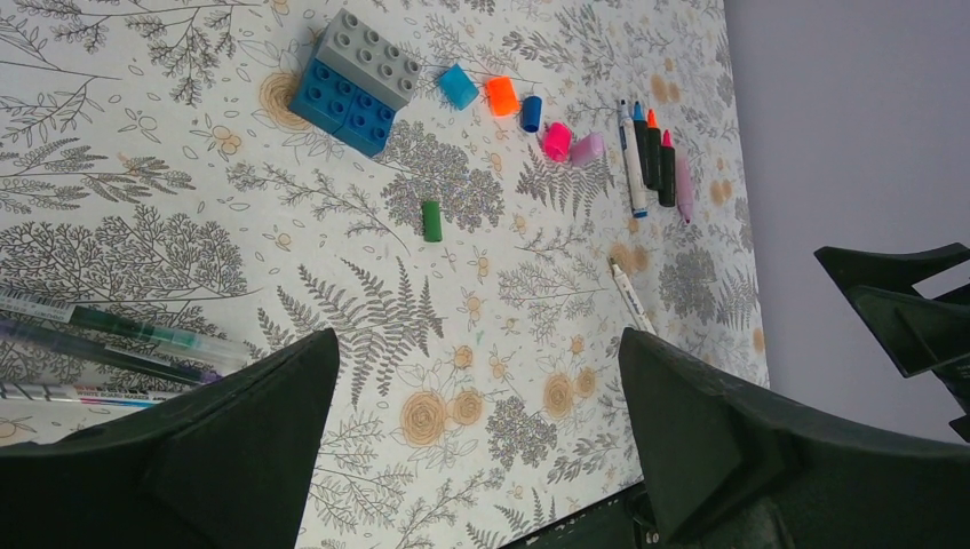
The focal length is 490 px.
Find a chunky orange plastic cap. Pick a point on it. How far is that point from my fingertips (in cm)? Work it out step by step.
Where the fingertips would meet: at (480, 341), depth ~ 14.9 cm
Chunky orange plastic cap: at (503, 100), depth ~ 43.7 cm
Ahead = object depth - fingertip depth = 43.7 - 14.9 = 28.8 cm
Right of the fingertips ~ 1.7 cm
Down from the fingertips ~ -17.9 cm
Total distance = sqrt(ahead**2 + right**2 + down**2) = sqrt(28.8**2 + 1.7**2 + (-17.9)**2) = 34.0 cm
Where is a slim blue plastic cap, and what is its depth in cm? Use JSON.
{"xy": [533, 102], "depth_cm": 46.1}
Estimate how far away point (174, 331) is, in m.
0.26
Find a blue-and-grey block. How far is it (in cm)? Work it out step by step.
Pixel: (355, 52)
Edges: (326, 30), (414, 91)
Size in pixels = sqrt((414 - 326)**2 + (91 - 30)**2) = 107 px
Real size ~ 6.5 cm
Distance from the camera = focal length * real size / size in pixels = 490 * 6.5 / 107 = 29.8 cm
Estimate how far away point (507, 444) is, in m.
0.41
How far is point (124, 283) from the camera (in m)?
0.26
